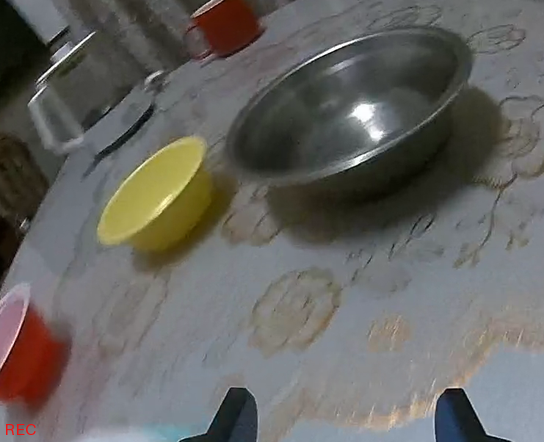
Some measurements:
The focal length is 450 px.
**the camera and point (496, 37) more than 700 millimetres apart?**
no

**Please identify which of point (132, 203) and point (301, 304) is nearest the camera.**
point (301, 304)

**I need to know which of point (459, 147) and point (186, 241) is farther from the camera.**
point (186, 241)

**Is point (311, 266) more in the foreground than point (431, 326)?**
no

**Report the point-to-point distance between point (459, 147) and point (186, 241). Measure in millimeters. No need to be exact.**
218

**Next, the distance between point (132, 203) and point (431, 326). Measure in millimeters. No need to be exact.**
306

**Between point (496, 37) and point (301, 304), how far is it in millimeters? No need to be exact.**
289

